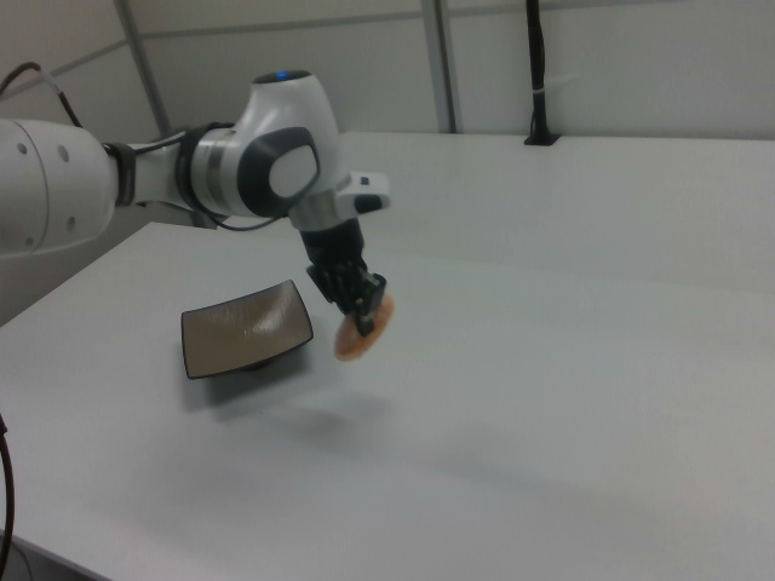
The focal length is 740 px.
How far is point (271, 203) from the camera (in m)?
0.773
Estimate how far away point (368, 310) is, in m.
0.940
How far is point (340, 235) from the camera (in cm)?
88.9
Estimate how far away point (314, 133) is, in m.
0.817
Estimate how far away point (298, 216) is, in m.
0.870
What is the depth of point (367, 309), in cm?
94.0
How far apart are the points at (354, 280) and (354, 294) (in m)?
0.036
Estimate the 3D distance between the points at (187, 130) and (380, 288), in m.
0.297
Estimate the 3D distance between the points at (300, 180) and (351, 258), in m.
0.151
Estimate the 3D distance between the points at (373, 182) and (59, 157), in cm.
39.0
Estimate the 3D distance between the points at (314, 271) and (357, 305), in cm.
8.1
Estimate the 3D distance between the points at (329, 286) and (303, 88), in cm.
27.1
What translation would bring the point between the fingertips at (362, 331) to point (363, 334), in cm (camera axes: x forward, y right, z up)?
-1.9, 0.2, -0.4
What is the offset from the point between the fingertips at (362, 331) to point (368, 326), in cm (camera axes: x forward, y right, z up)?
-2.6, 0.9, 0.8
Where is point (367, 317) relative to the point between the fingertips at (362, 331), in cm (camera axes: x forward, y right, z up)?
-2.7, 0.7, 1.9
